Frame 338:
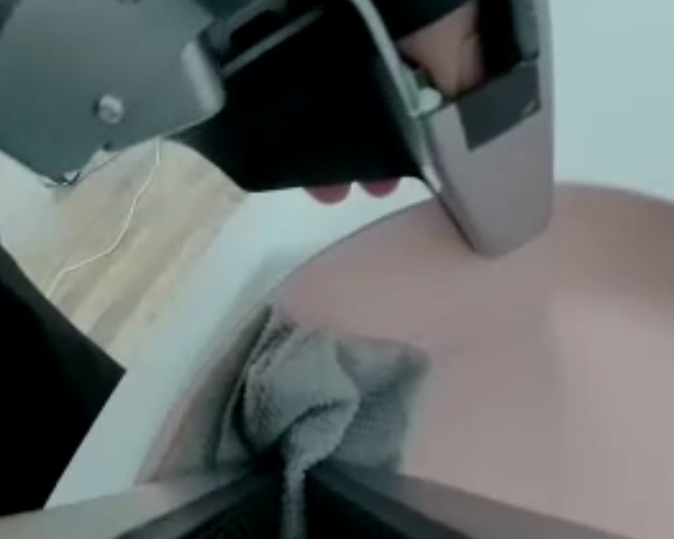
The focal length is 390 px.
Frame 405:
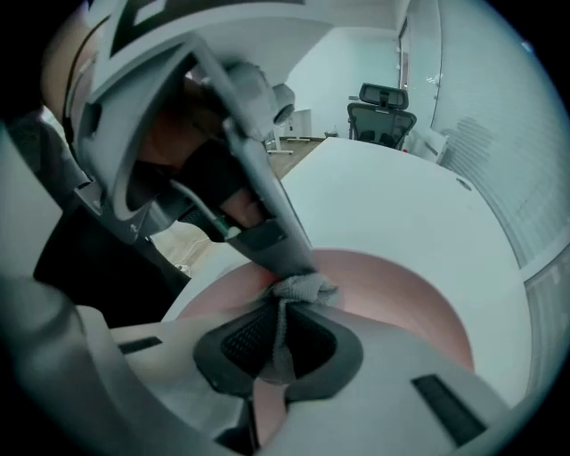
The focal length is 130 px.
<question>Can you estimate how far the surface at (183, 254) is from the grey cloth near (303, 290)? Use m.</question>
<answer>1.544m</answer>
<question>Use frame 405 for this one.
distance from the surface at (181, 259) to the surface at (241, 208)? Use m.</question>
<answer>1.529m</answer>
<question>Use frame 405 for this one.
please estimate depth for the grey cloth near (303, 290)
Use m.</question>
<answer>0.092m</answer>
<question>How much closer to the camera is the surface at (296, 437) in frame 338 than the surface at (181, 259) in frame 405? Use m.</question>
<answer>1.065m</answer>
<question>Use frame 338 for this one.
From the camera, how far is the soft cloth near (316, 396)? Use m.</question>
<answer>0.091m</answer>
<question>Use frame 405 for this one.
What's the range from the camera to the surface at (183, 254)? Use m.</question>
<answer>1.191m</answer>
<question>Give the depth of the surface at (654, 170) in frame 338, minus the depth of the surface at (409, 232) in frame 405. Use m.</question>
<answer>0.028m</answer>
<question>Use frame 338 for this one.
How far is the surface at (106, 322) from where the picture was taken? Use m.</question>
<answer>1.139m</answer>
